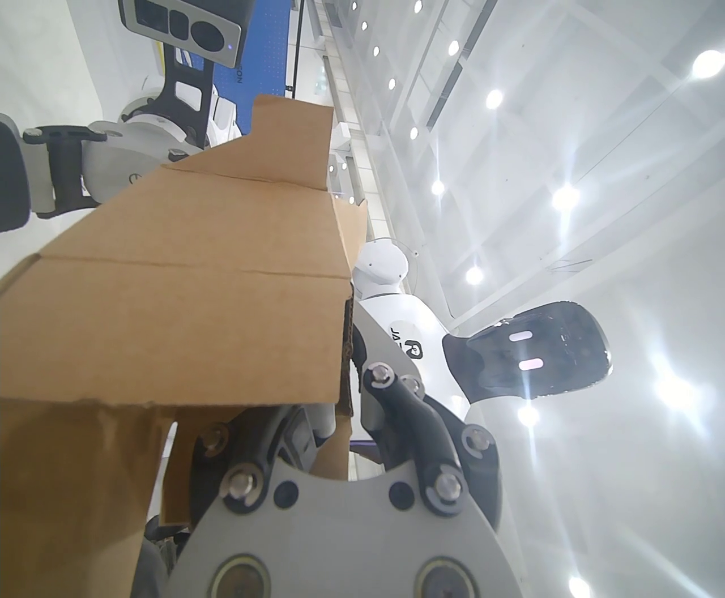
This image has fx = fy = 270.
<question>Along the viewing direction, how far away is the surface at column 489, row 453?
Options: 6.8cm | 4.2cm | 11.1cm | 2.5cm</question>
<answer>6.8cm</answer>
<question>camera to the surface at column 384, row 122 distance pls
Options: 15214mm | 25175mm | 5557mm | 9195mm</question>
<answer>5557mm</answer>
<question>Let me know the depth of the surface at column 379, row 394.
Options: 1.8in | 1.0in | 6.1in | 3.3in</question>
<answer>3.3in</answer>
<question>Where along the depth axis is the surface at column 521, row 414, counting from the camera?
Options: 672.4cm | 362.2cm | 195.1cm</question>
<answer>362.2cm</answer>
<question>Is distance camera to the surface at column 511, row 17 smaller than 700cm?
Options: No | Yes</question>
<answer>Yes</answer>
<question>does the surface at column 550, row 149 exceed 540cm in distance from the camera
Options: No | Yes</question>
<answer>No</answer>
